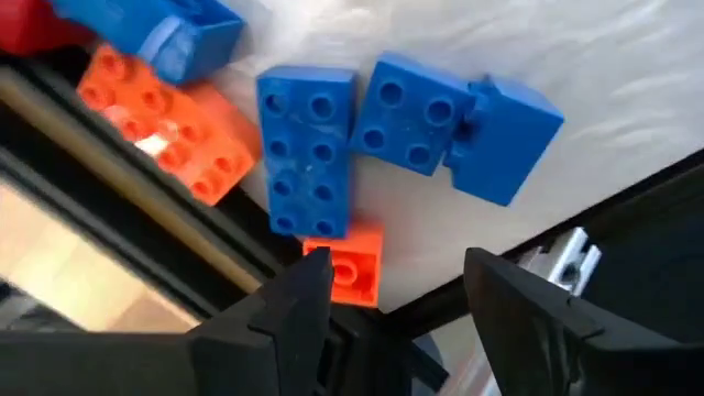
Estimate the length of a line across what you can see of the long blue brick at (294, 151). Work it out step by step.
Physical span ≈ 3.0 cm
Edges: (263, 150), (349, 153)
Apparent span = √((349 − 263)² + (153 − 150)²) = 86 px
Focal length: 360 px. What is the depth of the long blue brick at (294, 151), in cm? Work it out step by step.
Depth = focal length × physical span ÷ apparent span = 360 × 3.0 ÷ 86 = 12.6 cm
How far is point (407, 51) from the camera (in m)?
0.12
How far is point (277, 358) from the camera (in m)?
0.06
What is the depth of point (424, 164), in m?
0.12
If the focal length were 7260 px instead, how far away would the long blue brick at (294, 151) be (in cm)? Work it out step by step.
Depth = focal length × physical span ÷ apparent span = 7260 × 3.0 ÷ 86 = 253.3 cm
